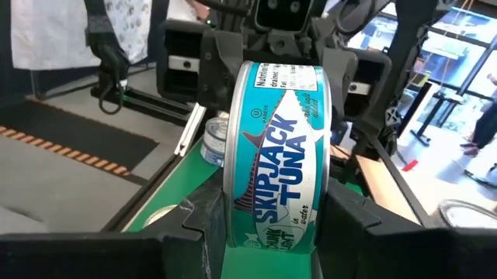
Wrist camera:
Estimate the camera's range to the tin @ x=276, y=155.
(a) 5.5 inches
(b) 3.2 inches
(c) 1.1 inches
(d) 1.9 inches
b

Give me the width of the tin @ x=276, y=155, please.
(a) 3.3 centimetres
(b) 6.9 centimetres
a

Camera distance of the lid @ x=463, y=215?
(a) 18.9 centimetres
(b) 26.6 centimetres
a

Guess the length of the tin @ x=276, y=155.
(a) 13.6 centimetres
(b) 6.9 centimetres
b

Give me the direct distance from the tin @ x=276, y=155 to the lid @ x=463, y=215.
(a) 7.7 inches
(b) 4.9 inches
a

